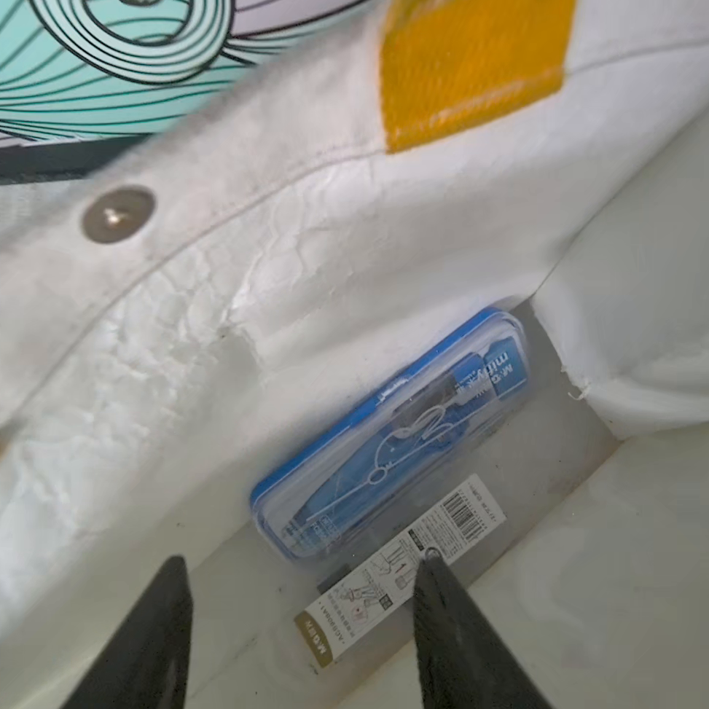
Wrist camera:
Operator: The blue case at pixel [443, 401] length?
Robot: ~14.9 centimetres.
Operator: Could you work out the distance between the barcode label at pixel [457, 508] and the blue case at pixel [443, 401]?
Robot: ~5.3 centimetres.
